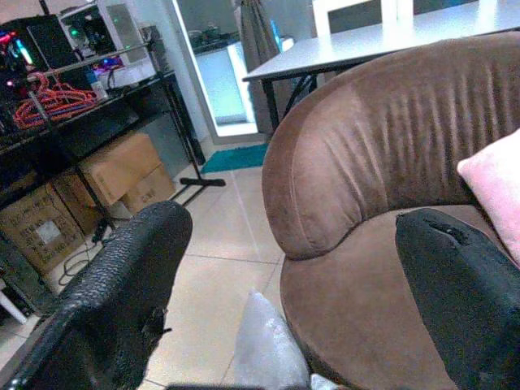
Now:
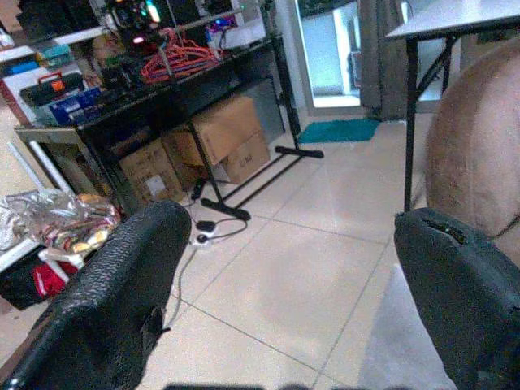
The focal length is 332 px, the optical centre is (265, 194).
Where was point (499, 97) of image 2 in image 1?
[313, 132]
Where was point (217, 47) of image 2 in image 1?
[105, 86]
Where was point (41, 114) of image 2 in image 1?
out of view
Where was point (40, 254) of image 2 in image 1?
out of view
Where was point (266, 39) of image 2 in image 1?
[155, 77]
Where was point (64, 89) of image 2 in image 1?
out of view
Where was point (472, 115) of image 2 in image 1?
[292, 149]
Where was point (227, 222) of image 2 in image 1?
hidden
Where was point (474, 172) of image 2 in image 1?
[297, 198]
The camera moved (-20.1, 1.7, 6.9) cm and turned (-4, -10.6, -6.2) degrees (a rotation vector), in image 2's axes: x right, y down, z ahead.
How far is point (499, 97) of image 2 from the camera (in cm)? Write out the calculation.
In image 1: (313, 132)
Lens distortion: small
Without the rotation = (313, 132) rotated by (4, 10.6, 6.2) degrees = (388, 113)
Shift in x = 388 − 499 = -111 px
Pixels from centre = 388 − 265 = 123 px
Depth = (focal length × move right − pixels from centre × move ahead) / shift = (332 × (-20.1) − 123 × 6.9) / (-111) = (-6673.2 − 848.7) / (-111) = -7521.9 / (-111) = 67.8 cm
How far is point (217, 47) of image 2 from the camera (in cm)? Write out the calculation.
In image 1: (105, 86)
Lens distortion: small
Without the rotation = (105, 86) rotated by (4, 10.6, 6.2) degrees = (185, 55)
Shift in x = 185 − 217 = -32 px
Pixels from centre = 185 − 265 = -80 px
Depth = (focal length × move right − pixels from centre × move ahead) / shift = (332 × (-20.1) − (-80) × 6.9) / (-32) = (-6673.2 − (-552)) / (-32) = -6121.2 / (-32) = 191.3 cm
